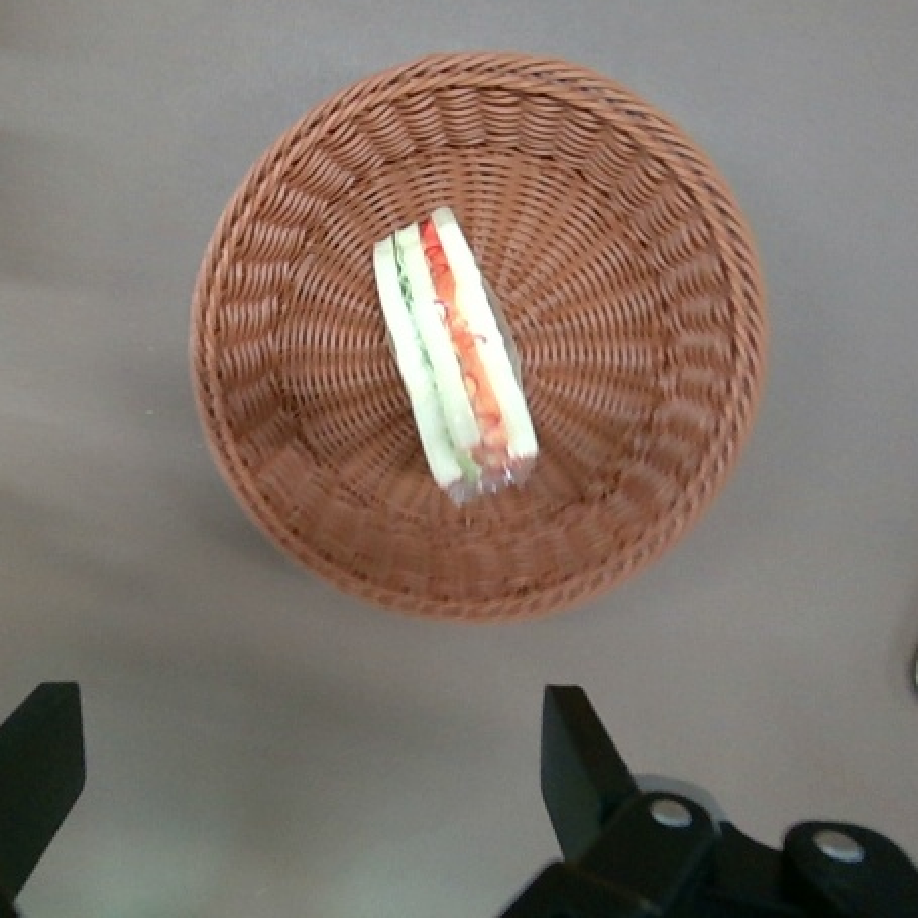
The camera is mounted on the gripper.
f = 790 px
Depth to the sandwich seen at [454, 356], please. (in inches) 14.1
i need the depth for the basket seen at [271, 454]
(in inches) 17.4
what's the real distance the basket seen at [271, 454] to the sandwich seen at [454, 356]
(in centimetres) 13.4
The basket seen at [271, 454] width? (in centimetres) 28.8
